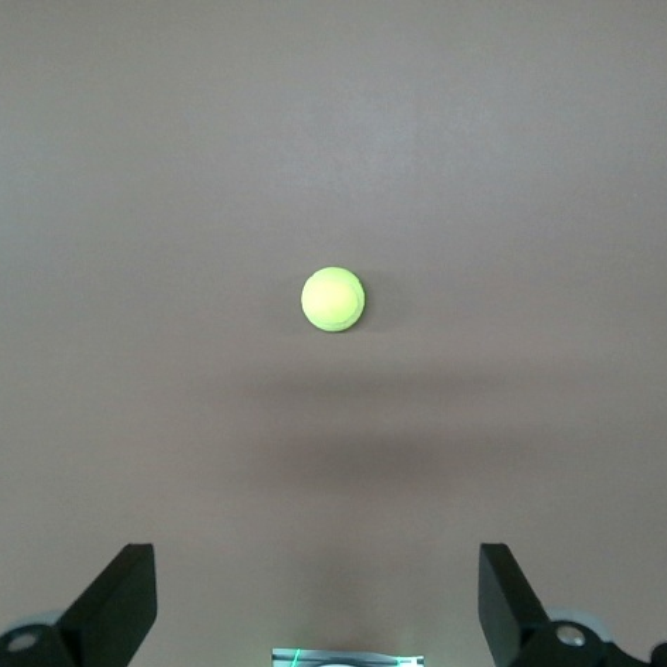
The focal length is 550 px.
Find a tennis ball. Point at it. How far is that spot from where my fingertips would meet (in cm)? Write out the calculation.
Where the fingertips would meet: pixel (319, 552), depth ≈ 16.4 cm
Tennis ball: pixel (331, 293), depth ≈ 55.1 cm
Forward = object depth − fingertip depth = 55.1 − 16.4 = 38.7 cm
Right of the fingertips ≈ -1.2 cm
Down from the fingertips ≈ -11.4 cm
Total distance = √(forward² + right² + down²) = √(38.7² + (-1.2)² + (-11.4)²) = 40.4 cm
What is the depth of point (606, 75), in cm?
53.6
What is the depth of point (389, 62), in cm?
55.2
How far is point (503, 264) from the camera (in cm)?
58.0
